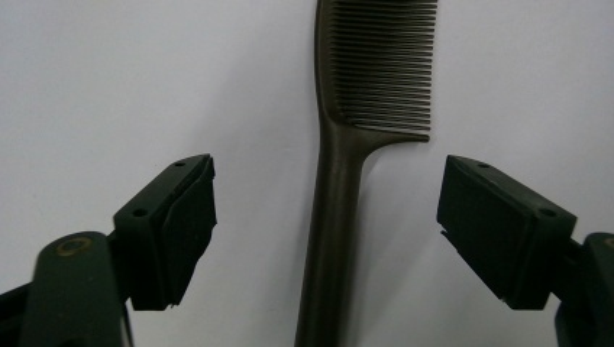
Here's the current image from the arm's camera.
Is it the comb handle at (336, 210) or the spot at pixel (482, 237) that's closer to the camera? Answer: the spot at pixel (482, 237)
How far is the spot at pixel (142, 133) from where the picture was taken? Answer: about 16.2cm
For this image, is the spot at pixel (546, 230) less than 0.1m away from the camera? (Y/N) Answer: Y
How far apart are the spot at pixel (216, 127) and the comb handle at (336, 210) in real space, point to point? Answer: about 7.2cm
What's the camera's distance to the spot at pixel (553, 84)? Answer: about 12.8cm
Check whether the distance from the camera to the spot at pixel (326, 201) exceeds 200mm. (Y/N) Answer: N
